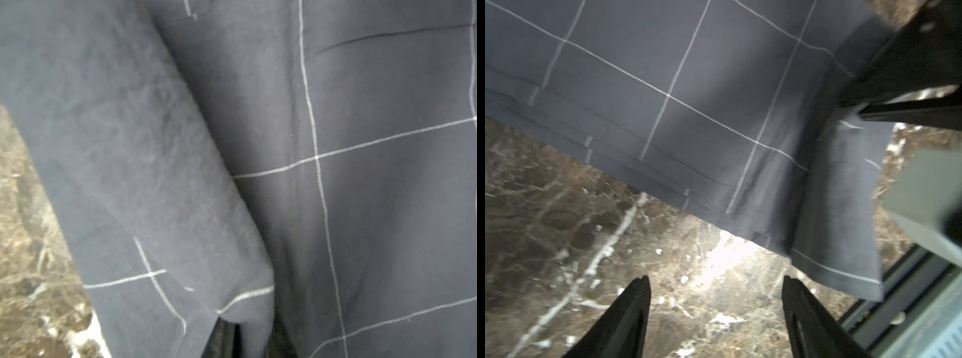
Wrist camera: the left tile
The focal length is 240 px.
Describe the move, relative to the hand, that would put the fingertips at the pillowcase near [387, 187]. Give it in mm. Looks like 69 mm to the right, 34 mm up and 43 mm forward.
